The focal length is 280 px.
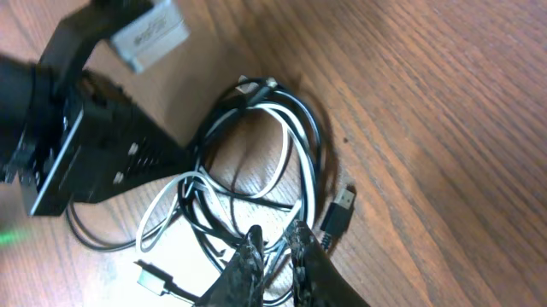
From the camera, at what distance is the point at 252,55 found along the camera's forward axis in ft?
0.787

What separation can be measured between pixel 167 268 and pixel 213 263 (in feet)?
0.149

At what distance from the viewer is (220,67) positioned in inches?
9.78

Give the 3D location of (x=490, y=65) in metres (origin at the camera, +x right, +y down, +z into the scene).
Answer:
(0.146, -0.058, 0.183)

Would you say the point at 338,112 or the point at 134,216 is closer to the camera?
the point at 338,112

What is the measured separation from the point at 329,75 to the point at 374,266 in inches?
5.64

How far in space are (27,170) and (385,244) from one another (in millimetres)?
218

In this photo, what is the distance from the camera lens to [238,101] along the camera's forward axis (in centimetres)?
23.2

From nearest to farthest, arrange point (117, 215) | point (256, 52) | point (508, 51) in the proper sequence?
point (508, 51) → point (256, 52) → point (117, 215)

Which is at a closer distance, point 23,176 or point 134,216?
point 23,176

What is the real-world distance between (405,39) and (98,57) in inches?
11.90

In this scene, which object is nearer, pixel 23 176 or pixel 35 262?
pixel 23 176

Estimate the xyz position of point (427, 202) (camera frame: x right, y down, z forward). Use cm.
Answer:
(10.5, 3.4, 18.4)

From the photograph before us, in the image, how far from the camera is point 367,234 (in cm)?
19.3

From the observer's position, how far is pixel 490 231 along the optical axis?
0.171 meters

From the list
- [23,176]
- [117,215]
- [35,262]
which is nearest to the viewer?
[23,176]

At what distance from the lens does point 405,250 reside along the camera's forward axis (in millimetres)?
184

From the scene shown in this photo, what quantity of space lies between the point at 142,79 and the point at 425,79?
25.1 centimetres

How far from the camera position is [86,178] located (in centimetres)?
15.0

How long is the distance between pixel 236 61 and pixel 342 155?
0.123 metres

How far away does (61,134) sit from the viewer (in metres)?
0.142

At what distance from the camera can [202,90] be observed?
0.251 meters

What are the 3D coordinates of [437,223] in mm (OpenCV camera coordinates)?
(109, 47, 181)
